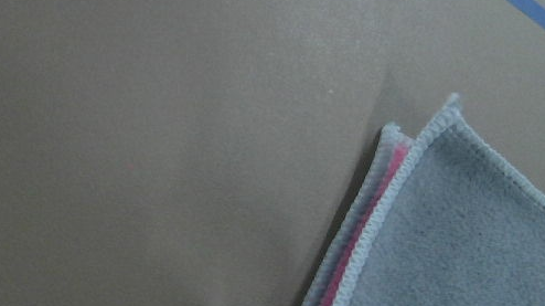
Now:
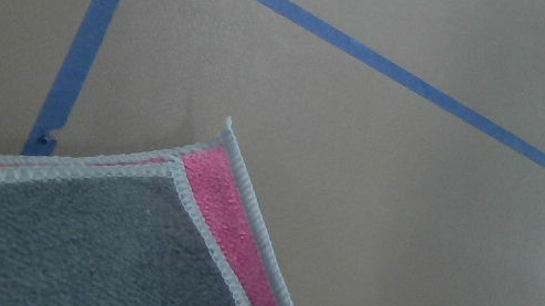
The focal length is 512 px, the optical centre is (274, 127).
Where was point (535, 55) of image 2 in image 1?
out of view
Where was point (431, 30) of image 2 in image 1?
out of view
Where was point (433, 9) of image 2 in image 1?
out of view
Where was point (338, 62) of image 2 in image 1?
out of view
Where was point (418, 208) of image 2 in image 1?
out of view
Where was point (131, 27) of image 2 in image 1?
out of view
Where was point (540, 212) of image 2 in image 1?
out of view
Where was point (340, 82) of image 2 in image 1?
out of view
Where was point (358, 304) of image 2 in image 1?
out of view
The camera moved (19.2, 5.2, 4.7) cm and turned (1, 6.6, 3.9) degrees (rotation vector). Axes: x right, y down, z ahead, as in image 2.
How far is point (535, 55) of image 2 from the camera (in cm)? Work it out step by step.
In image 1: out of view, so can't triangulate
Estimated depth ~ 37.6 cm
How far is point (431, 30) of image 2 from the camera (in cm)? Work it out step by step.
In image 1: out of view, so can't triangulate
Estimated depth ~ 32.1 cm
